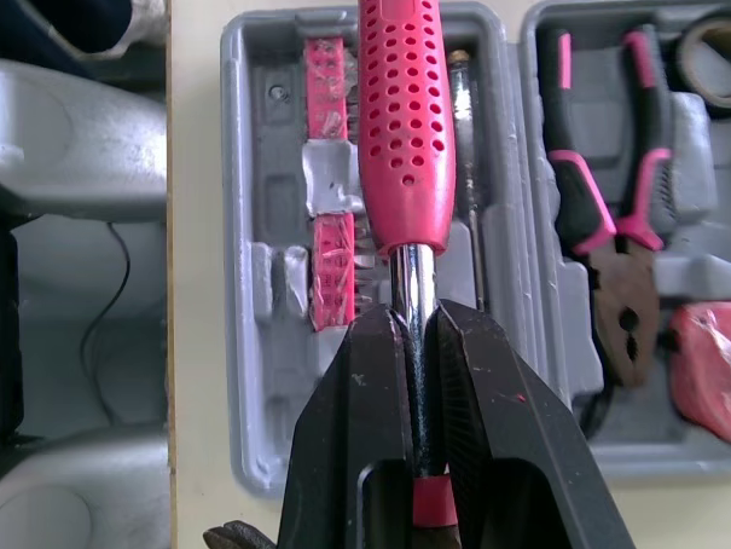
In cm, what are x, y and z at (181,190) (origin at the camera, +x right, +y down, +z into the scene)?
(-8.3, -3.8, 21.4)

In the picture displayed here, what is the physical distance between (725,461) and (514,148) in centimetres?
14.6

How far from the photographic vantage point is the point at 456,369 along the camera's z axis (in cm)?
7.3

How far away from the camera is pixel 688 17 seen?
0.205 m

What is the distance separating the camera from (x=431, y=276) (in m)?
0.098

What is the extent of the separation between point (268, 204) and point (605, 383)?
15.8 centimetres

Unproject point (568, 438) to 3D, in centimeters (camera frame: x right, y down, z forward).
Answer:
(2.6, 2.1, 6.0)

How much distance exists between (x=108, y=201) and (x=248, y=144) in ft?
0.619

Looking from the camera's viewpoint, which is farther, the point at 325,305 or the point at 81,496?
the point at 81,496

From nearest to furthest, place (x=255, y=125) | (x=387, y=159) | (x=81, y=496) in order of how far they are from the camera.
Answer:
(x=387, y=159) < (x=255, y=125) < (x=81, y=496)

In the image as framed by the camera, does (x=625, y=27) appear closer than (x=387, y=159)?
No

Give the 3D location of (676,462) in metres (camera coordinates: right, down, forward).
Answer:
(0.119, 0.072, 0.175)

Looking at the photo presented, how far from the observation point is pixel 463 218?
0.646 feet

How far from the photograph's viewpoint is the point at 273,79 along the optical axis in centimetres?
21.4

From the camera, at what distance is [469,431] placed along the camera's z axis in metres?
0.061

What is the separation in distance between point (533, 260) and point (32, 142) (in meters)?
0.306

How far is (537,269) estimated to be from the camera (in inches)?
7.40

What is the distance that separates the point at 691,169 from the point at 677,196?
0.045ft

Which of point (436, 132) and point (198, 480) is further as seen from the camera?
point (198, 480)

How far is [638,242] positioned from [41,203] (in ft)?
1.162

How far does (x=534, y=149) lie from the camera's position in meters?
0.194

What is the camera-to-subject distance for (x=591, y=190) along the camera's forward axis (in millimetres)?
192

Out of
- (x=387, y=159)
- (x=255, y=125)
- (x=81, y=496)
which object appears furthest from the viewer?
(x=81, y=496)
